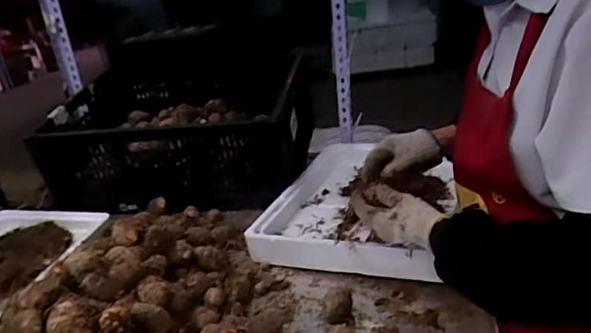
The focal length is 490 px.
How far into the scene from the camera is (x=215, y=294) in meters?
0.733

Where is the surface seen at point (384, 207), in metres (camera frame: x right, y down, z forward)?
(0.125, 0.058, 0.691)

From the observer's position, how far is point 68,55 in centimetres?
118.1

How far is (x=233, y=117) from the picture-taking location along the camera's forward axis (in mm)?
1211

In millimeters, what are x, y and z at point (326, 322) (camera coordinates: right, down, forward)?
(45, 230, 718)

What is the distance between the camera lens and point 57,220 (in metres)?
1.036

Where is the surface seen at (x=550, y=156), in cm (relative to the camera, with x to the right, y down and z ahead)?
(24.1, -1.0, 46.3)

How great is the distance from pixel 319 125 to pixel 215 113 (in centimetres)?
92.4

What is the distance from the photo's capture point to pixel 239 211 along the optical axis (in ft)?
3.484

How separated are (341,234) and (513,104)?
0.435 metres

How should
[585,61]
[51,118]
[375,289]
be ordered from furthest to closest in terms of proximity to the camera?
[51,118] → [375,289] → [585,61]

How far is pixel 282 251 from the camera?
834 millimetres

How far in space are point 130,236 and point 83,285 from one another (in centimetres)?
14.0

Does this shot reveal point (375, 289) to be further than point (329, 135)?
No

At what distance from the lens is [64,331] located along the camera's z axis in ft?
1.845

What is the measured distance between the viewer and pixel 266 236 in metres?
0.845

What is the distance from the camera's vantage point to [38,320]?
1.840 feet

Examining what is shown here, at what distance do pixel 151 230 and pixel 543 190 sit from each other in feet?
1.835

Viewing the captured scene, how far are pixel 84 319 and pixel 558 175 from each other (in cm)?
52.7

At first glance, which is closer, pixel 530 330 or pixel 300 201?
pixel 530 330

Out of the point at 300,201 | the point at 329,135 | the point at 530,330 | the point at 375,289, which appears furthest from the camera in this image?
the point at 329,135

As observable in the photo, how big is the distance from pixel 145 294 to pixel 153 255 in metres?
0.100

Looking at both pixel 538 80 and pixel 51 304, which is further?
pixel 51 304
